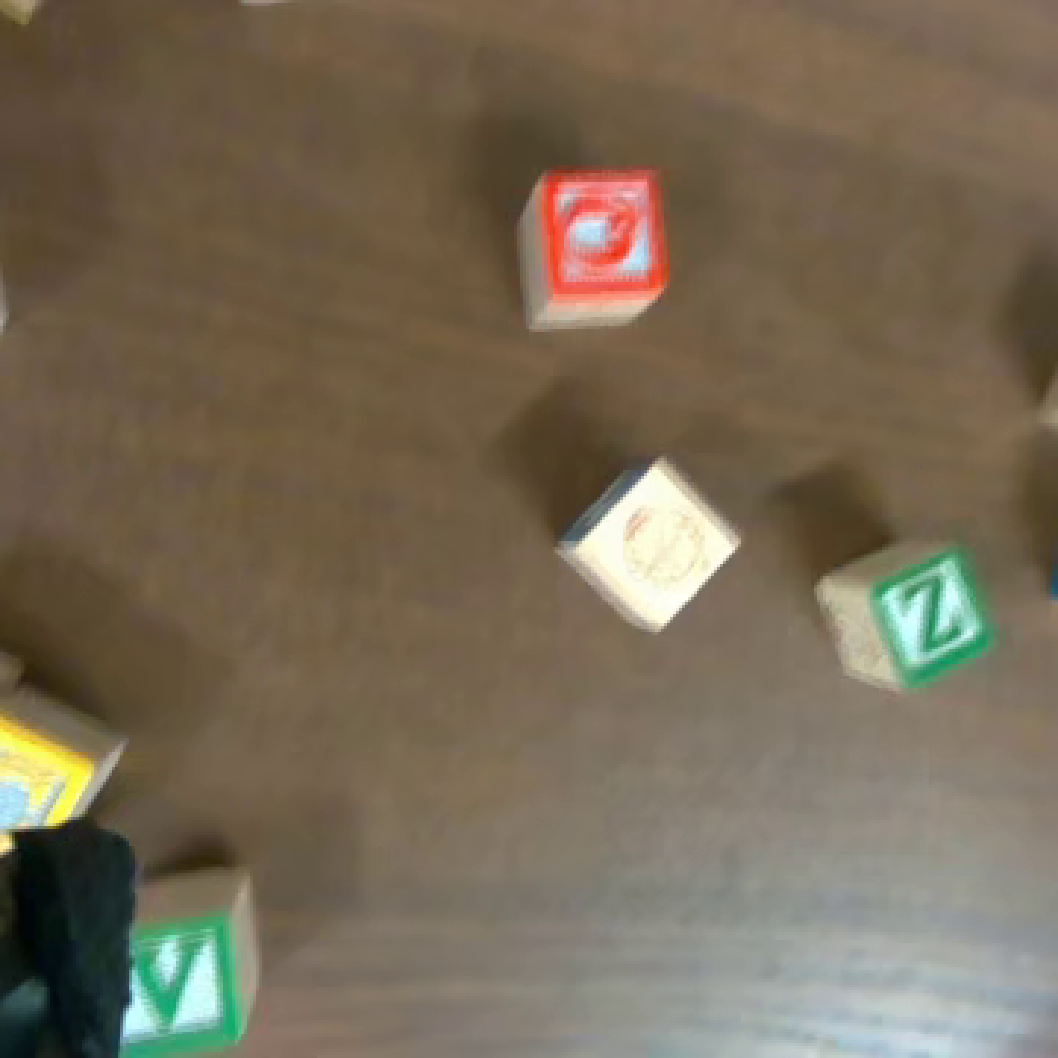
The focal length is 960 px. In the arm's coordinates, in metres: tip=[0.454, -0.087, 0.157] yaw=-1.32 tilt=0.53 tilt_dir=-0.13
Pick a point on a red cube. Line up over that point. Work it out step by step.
Red cube: pixel (598, 242)
Going straight down, the gripper lands at: (464, 673)
Gap right in the image ~ 0.029 m
Gap up in the image ~ 0.109 m
Image right, in the arm's axes = (cos(yaw), sin(yaw)) = (cos(-1.32), sin(-1.32)) = (0.248, -0.969)
Image up, in the arm's axes = (-sin(yaw), cos(yaw)) = (0.969, 0.248)
Move = gap right * image right + gap up * image up = 0.029 * (0.248, -0.969) + 0.109 * (0.969, 0.248) = (0.113, -0.001) m
New position = tip + move = (0.454, -0.087) + (0.113, -0.001) = (0.567, -0.088) m
Length of the move = sqrt(0.113**2 + (-0.001)**2) = 0.113 m
Lined up to begin with (within 0.02 m)? 0.113 >= 0.02, so no
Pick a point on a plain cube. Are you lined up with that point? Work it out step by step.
Plain cube: pixel (648, 545)
Going straight down, the gripper lands at: (464, 673)
Gap right in the image ~ 0.043 m
Gap up in the image ~ 0.034 m
Image right, in the arm's axes = (cos(yaw), sin(yaw)) = (cos(-1.32), sin(-1.32)) = (0.248, -0.969)
Image up, in the arm's axes = (-sin(yaw), cos(yaw)) = (0.969, 0.248)
Move = gap right * image right + gap up * image up = 0.043 * (0.248, -0.969) + 0.034 * (0.969, 0.248) = (0.044, -0.033) m
New position = tip + move = (0.454, -0.087) + (0.044, -0.033) = (0.498, -0.120) m
Length of the move = sqrt(0.044**2 + (-0.033)**2) = 0.055 m
Lined up (within 0.02 m)? 0.055 >= 0.02, so no
